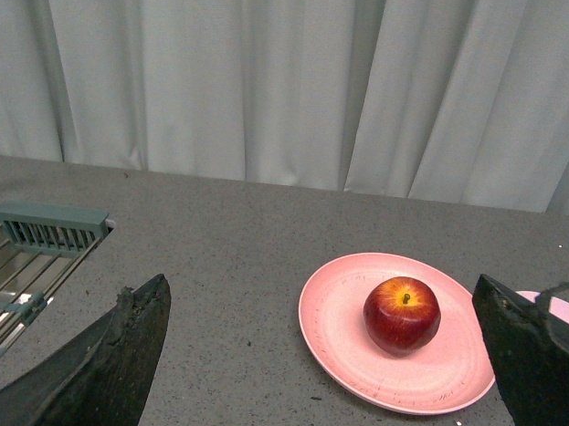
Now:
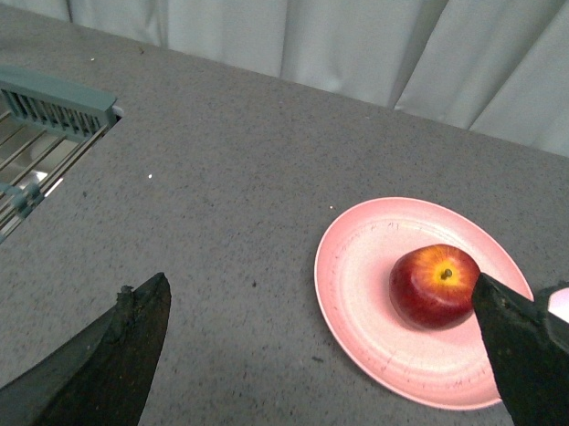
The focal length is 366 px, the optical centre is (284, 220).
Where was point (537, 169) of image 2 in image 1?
[469, 219]
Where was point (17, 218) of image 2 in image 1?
[23, 325]
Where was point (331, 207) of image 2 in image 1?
[306, 272]
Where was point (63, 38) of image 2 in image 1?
[57, 174]
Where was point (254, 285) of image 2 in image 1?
[249, 344]
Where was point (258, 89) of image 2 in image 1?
[228, 191]
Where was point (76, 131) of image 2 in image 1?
[70, 248]
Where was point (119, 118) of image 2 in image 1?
[111, 229]
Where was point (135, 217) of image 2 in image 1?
hidden
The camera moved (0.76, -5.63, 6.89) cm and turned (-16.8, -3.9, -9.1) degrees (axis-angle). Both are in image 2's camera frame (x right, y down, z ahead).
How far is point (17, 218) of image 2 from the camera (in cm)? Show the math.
Match in image 1: (23, 325)
Lens distortion: small
Corrected for the turn = (23, 325) rotated by (16.8, 3.9, 9.1) degrees = (60, 176)
Parallax in x = 60 − 17 = 43 px
Pixels from centre = 60 − 284 = -224 px
Depth = (focal length × move right − pixels from centre × move ahead) / parallax = (366 × 0.76 − (-224) × 6.89) / 43 = (278.16 − (-1543.36)) / 43 = 1821.52 / 43 = 42.4 cm
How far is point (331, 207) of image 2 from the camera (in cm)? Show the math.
Match in image 1: (306, 272)
Lens distortion: small
Corrected for the turn = (306, 272) rotated by (16.8, 3.9, 9.1) degrees = (331, 169)
Parallax in y = 169 − 207 = -38 px
Pixels from centre = 169 − 220 = -51 px
Depth = (focal length × move down − pixels from centre × move ahead) / parallax = (366 × (-5.63) − (-51) × 6.89) / (-38) = (-2060.58 − (-351.39)) / (-38) = -1709.19 / (-38) = 45.0 cm
